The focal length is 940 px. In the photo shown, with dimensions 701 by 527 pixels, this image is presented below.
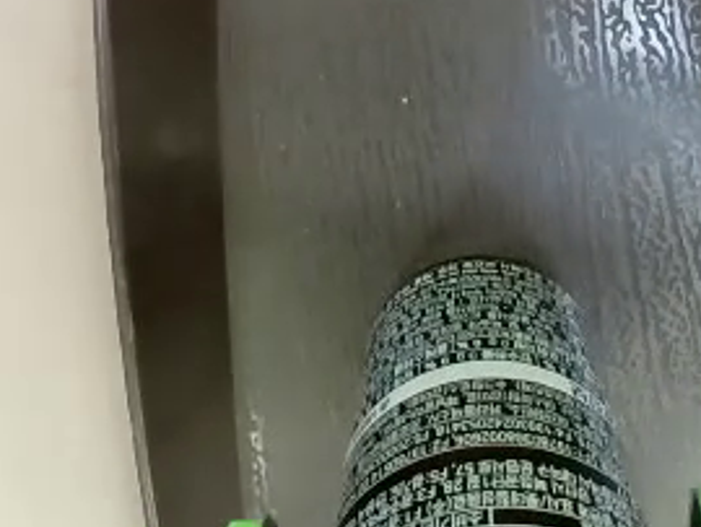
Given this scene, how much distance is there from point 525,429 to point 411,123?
0.09 metres

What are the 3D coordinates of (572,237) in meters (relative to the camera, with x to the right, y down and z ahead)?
(0.050, -0.006, 0.208)

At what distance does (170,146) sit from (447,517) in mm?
112

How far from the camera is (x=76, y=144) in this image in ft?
0.69

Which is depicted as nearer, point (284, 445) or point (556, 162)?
point (556, 162)

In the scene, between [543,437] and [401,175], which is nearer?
[543,437]

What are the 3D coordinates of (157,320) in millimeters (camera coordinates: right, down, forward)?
(-43, 13, 205)

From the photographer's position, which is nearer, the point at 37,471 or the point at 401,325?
the point at 401,325

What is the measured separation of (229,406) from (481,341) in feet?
0.29

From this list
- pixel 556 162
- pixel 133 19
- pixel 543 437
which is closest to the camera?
pixel 543 437

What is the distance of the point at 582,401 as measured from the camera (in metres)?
0.15

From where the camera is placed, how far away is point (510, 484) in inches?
4.77

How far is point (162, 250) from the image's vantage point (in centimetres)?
20.2

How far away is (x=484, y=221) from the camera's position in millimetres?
209

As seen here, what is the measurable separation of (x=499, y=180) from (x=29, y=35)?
11.1 cm

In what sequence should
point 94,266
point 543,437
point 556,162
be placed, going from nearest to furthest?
1. point 543,437
2. point 556,162
3. point 94,266

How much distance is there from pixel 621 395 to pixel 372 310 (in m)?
0.07

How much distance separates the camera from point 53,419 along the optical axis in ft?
0.80

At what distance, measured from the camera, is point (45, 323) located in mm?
231

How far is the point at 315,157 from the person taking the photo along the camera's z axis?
0.21 metres

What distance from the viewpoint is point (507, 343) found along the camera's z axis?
0.16 m

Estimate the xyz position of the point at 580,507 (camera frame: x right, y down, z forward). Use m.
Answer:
(0.030, 0.032, 0.118)

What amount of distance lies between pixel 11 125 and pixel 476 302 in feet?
0.38
